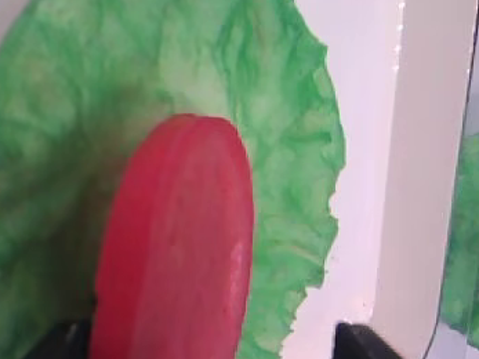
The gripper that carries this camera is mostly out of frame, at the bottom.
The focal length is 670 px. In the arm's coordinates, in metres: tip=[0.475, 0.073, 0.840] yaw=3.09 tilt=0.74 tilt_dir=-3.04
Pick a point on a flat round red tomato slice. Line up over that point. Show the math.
Flat round red tomato slice: at (167, 321)
Going straight down, the gripper lands at: (188, 336)
Offset right in the image ≈ -0.007 m
Offset up in the image ≈ 0.008 m
Image right, in the arm's axes = (cos(yaw), sin(yaw)) = (cos(3.09), sin(3.09)) = (-0.999, 0.052)
Image up, in the arm's axes = (-sin(yaw), cos(yaw)) = (-0.052, -0.999)
Move = offset right × image right + offset up × image up = -0.007 × (-0.999, 0.052) + 0.008 × (-0.052, -0.999) = (0.007, -0.008) m
Goal = tip + move = (0.475, 0.073) + (0.007, -0.008) = (0.482, 0.065) m
Length of the move = √(0.007² + (-0.008)²) = 0.011 m
Already lined up (within 0.02 m)? 0.011 < 0.02, so yes
